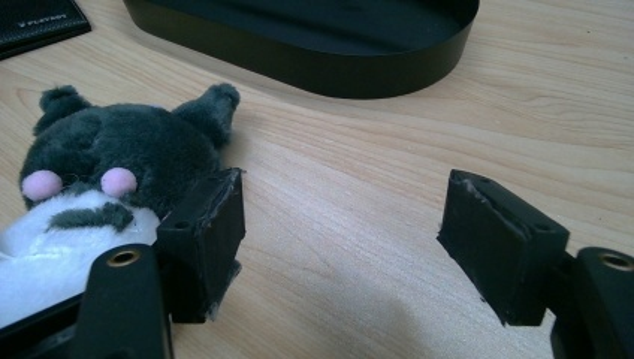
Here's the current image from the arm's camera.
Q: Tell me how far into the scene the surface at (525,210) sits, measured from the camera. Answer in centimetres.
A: Approx. 7 centimetres
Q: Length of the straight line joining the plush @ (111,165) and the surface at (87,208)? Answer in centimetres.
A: Approx. 2 centimetres
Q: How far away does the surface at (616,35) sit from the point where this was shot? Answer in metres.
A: Approx. 0.23 metres
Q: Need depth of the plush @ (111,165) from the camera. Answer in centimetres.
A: Approx. 11 centimetres
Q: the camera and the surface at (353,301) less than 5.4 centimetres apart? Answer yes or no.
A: No
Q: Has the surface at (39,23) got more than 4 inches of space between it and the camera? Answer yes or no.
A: Yes
